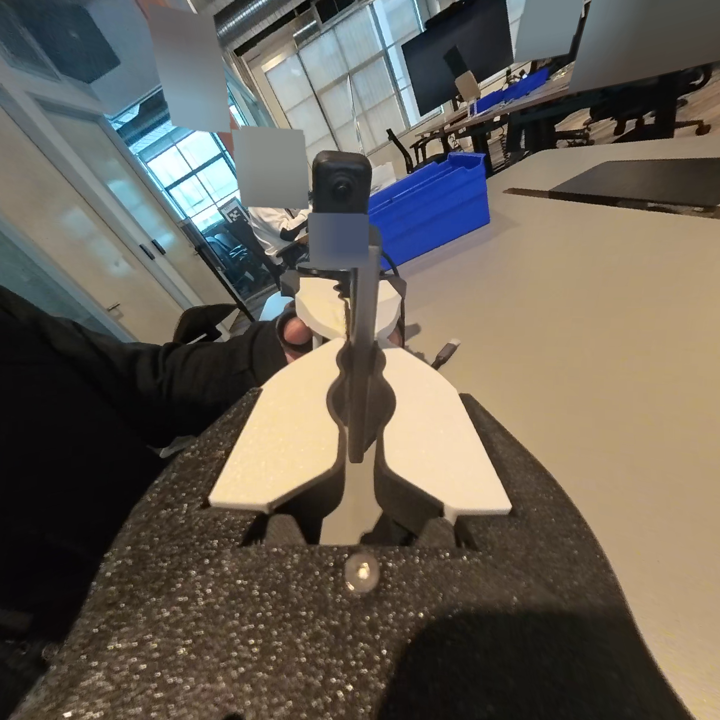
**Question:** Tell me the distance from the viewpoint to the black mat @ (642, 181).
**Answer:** In camera coordinates, the black mat @ (642, 181) has a depth of 15.3 in.

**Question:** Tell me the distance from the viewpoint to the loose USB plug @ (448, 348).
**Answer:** In camera coordinates, the loose USB plug @ (448, 348) has a depth of 11.8 in.

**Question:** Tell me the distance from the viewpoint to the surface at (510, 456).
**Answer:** In camera coordinates, the surface at (510, 456) has a depth of 2.9 in.

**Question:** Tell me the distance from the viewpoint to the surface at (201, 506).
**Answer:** In camera coordinates, the surface at (201, 506) has a depth of 2.4 in.

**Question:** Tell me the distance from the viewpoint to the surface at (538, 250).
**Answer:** In camera coordinates, the surface at (538, 250) has a depth of 14.9 in.

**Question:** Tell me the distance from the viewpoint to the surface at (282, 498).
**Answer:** In camera coordinates, the surface at (282, 498) has a depth of 2.5 in.

